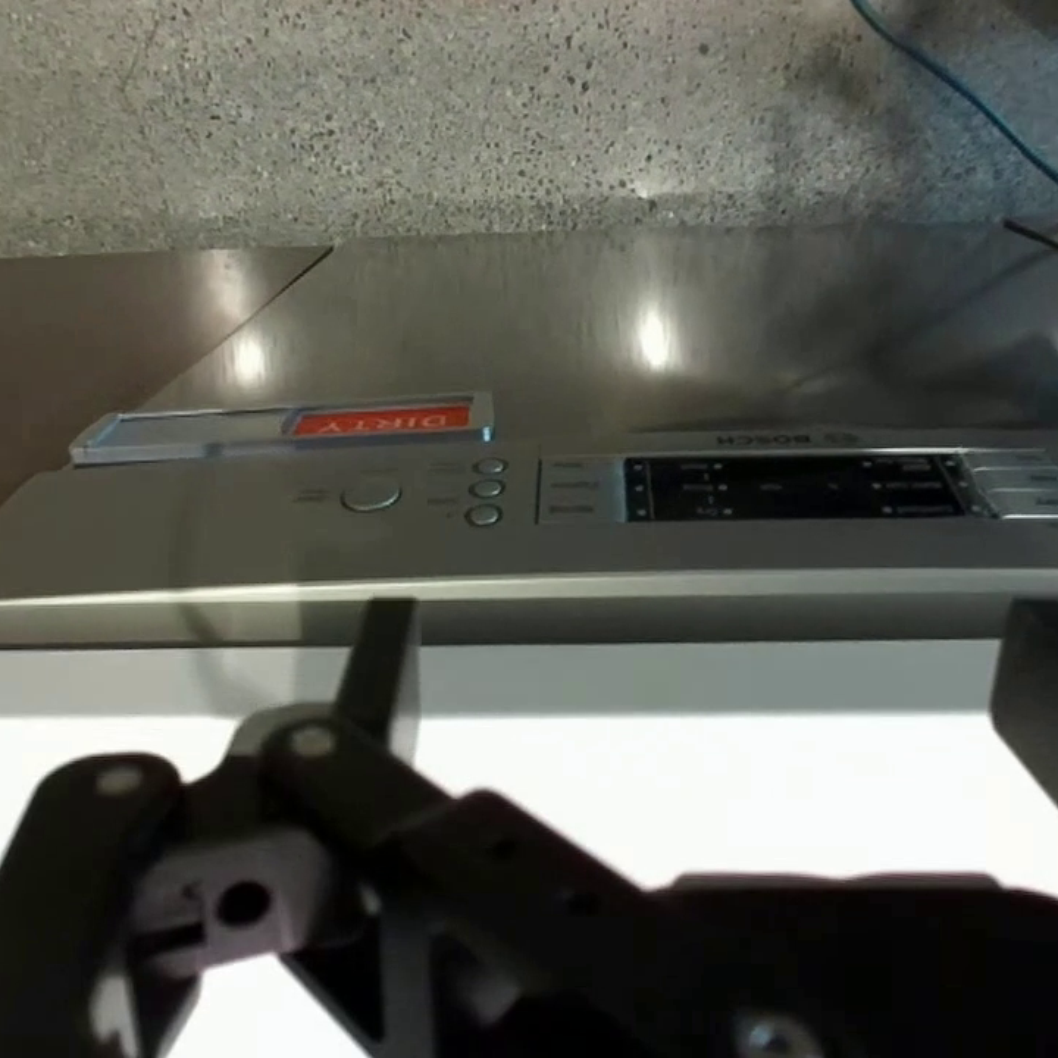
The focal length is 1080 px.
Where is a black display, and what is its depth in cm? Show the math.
Pixel: (685, 487)
Edges: (626, 489), (954, 485)
Size in pixels = √((954 - 626)² + (489 - 485)²) = 328 px
Real size ≈ 11.1 cm
Distance = focal length · real size / size in pixels = 1080 · 11.1 / 328 = 36.5 cm
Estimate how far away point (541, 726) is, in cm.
30.4
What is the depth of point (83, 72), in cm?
106.0
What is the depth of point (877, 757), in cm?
30.2
